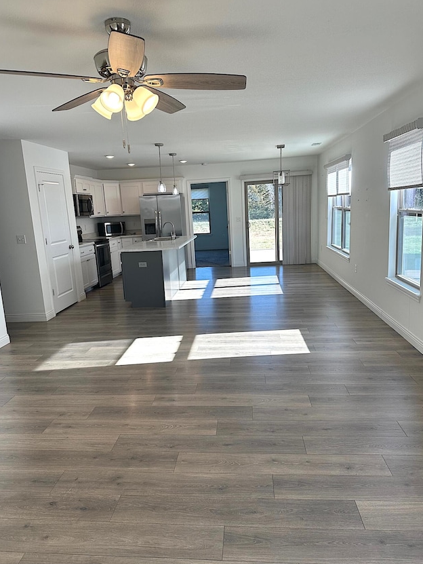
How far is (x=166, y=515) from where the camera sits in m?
1.80

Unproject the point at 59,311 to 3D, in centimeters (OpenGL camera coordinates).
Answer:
(-232, -44, -570)

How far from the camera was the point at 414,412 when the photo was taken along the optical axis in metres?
2.55

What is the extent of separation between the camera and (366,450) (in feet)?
7.18

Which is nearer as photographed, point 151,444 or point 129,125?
point 151,444

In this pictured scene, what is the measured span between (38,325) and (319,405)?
400 centimetres

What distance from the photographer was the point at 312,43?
2.37 meters

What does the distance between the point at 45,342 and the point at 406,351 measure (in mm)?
3892

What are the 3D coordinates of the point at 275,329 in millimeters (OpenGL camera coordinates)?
(750, -556, -4391)

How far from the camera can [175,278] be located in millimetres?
6665

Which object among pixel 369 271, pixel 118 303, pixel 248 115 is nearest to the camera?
pixel 248 115

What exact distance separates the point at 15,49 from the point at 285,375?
300 centimetres

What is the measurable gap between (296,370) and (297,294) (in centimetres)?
288

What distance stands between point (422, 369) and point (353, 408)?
970mm

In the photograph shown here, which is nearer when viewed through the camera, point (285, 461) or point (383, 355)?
point (285, 461)

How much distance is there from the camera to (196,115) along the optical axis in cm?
409

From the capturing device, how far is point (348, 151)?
593 cm

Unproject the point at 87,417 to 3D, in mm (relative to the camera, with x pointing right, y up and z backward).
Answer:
(-897, -983, -2710)

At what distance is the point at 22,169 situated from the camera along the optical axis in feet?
16.2

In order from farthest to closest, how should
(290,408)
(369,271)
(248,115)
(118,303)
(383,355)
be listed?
(118,303), (369,271), (248,115), (383,355), (290,408)

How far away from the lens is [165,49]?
7.77ft

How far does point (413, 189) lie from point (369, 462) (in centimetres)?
287

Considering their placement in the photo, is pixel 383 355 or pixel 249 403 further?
pixel 383 355
